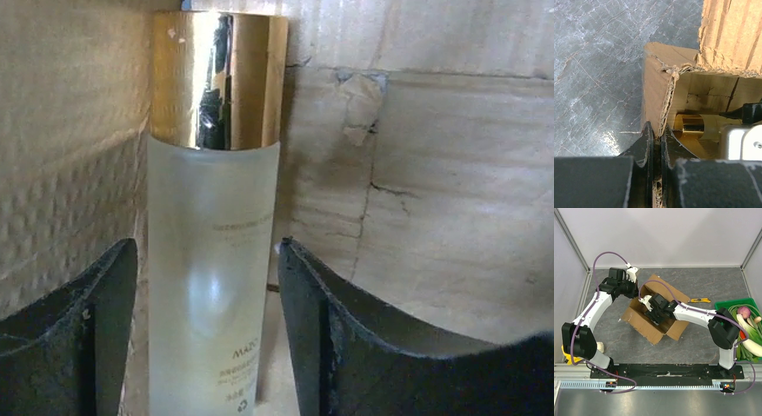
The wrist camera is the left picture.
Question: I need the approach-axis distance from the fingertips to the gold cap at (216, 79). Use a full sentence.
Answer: The gold cap at (216, 79) lies ahead of the gripper tips, along the gripper axis, by 36 millimetres.

